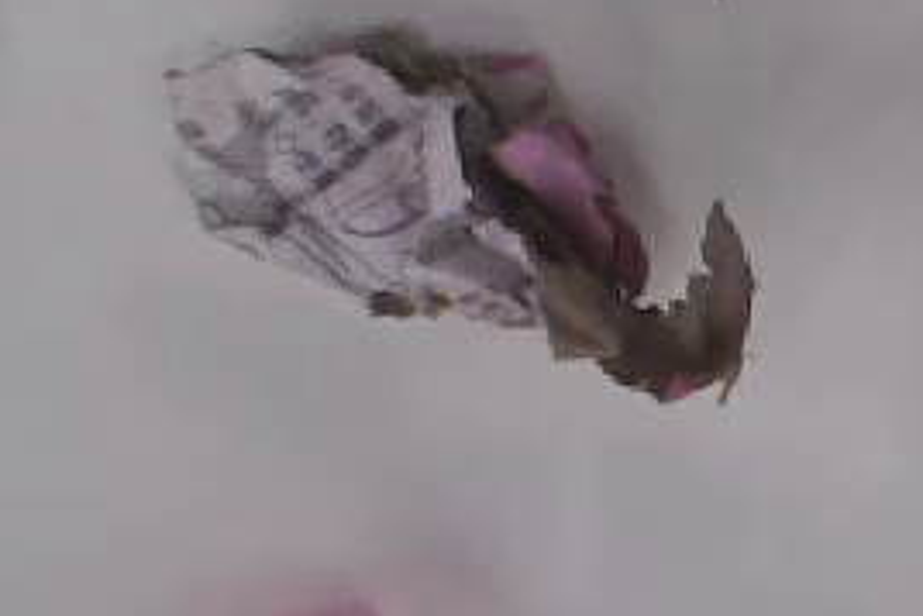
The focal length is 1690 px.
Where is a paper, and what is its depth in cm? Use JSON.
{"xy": [421, 177], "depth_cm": 19.8}
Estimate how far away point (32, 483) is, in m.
0.215
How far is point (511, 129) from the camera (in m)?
0.185
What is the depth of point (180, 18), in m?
0.197
